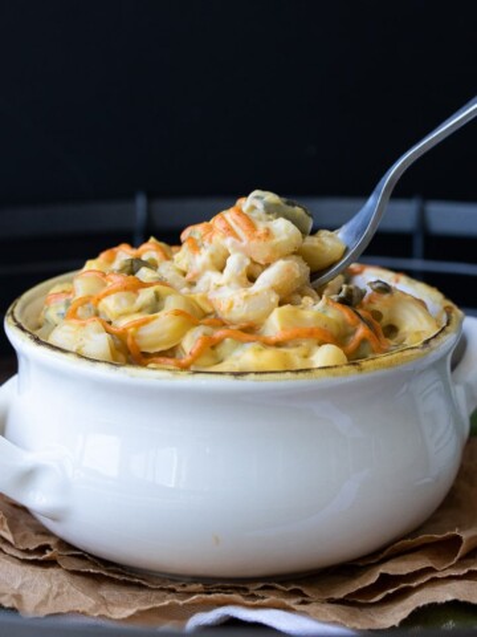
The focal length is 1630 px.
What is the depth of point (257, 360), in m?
0.406
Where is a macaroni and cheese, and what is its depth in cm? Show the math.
Pixel: (233, 299)
Endpoints: (47, 303), (416, 299)
Apparent span = sqrt((416 - 47)^2 + (303 - 299)^2) = 369 px
Real span ≈ 9.8 cm
Depth = focal length * real span / apparent span = 1630 * 9.8 / 369 = 43.3 cm
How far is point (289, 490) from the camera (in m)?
0.400
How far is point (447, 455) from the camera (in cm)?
43.0
